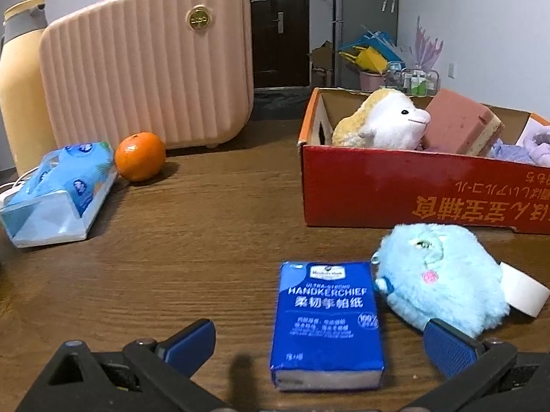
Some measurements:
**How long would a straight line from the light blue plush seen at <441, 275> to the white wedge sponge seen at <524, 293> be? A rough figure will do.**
6 cm

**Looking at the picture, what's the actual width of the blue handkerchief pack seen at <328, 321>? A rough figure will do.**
5 cm

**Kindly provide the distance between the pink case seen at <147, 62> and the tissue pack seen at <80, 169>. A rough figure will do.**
16 cm

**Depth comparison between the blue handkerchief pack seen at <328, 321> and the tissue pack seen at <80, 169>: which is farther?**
The tissue pack

